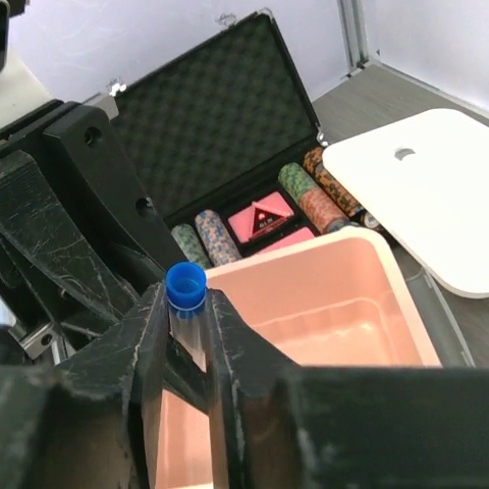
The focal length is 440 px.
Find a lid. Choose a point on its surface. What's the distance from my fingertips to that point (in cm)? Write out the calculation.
Where the fingertips would meet: pixel (185, 295), depth ~ 14.9 cm
Lid: pixel (217, 111), depth ~ 65.1 cm
Forward = object depth - fingertip depth = 65.1 - 14.9 = 50.2 cm
Right of the fingertips ~ 3.8 cm
Down from the fingertips ~ -21.5 cm
Distance = sqrt(forward**2 + right**2 + down**2) = sqrt(50.2**2 + 3.8**2 + (-21.5)**2) = 54.7 cm
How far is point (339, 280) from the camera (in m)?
0.465
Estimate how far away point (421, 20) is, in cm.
66.9
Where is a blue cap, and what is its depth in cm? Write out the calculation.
Position in the image: (186, 275)
Edges: (186, 262), (186, 309)
Size in pixels = 309 - 262 = 47 px
Physical size ~ 1.5 cm
Distance from the camera = focal length * physical size / size in pixels = 440 * 1.5 / 47 = 14.0 cm
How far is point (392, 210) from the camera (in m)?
0.536
